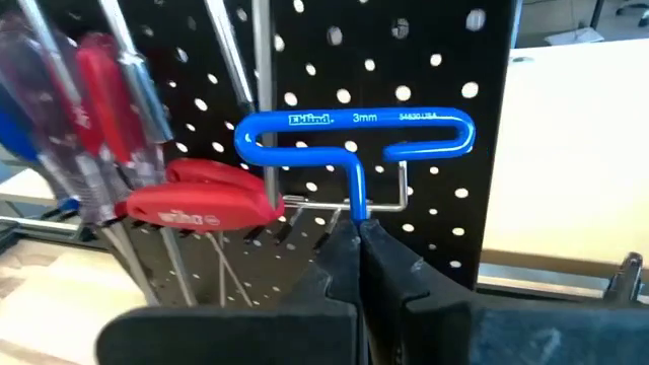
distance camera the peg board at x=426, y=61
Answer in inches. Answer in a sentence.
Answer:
In camera coordinates, the peg board at x=426, y=61 has a depth of 5.1 inches.
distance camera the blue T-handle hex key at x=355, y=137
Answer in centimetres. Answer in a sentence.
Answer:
The z-distance from the camera to the blue T-handle hex key at x=355, y=137 is 15.6 centimetres.
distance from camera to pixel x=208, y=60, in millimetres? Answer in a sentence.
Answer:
Relative to the camera, pixel x=208, y=60 sits at a depth of 154 millimetres.
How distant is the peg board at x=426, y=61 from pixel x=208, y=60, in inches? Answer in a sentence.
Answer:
In the real scene, pixel x=208, y=60 and the peg board at x=426, y=61 are separated by 3.9 inches, point to point.
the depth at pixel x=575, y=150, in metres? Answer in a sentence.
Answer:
From the lens, pixel x=575, y=150 is about 0.493 metres away.
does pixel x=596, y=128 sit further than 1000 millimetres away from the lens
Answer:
no
